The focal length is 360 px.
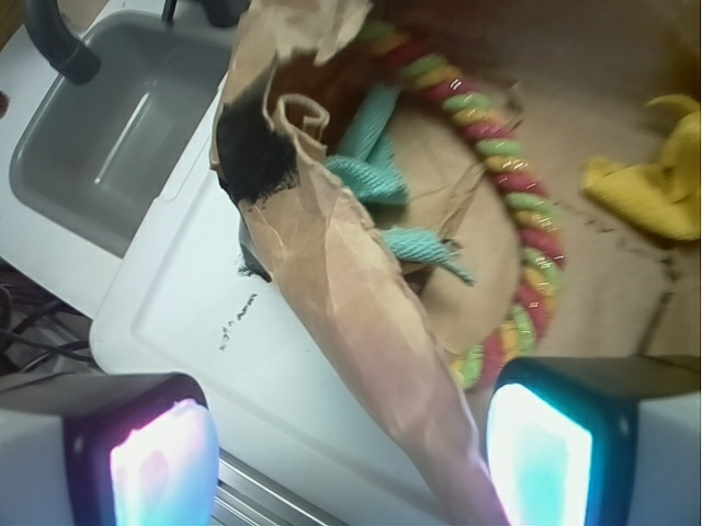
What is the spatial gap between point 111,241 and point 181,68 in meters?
0.17

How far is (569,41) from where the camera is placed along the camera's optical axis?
0.601 ft

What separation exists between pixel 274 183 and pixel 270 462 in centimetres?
15.9

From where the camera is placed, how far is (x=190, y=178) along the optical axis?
22.3 centimetres

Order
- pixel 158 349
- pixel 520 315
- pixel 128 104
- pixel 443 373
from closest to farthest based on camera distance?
pixel 443 373, pixel 520 315, pixel 158 349, pixel 128 104

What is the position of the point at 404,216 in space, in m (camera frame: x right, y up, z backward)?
(0.037, 0.027, -0.191)

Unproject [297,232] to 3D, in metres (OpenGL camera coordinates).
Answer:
(-0.008, 0.008, -0.080)

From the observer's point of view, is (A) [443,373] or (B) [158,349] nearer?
(A) [443,373]

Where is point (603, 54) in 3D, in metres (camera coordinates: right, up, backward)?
(0.147, 0.117, -0.180)

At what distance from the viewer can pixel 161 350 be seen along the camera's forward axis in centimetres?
20.5

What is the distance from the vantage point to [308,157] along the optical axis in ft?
0.23

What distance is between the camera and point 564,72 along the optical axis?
19.3 cm

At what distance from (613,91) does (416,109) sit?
0.11 meters

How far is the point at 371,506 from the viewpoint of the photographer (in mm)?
172

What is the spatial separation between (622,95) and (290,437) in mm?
261

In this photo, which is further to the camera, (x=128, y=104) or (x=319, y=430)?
(x=128, y=104)

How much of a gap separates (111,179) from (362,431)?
0.31m

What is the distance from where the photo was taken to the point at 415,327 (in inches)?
2.55

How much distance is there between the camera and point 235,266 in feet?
0.69

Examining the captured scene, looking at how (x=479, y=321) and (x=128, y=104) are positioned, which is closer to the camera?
(x=479, y=321)

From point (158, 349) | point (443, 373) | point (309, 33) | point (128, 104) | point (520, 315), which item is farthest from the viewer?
point (128, 104)

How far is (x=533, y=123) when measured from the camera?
195mm

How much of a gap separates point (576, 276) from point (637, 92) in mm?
113
